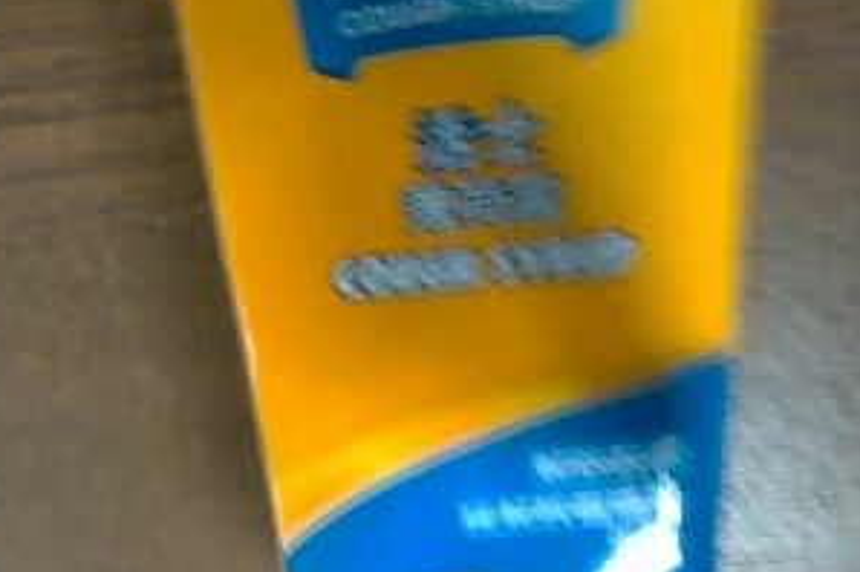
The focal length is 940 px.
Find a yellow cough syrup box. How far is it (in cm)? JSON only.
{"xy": [468, 7], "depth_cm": 8.9}
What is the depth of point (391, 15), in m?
0.090
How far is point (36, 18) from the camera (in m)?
0.129
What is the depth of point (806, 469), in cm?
16.0
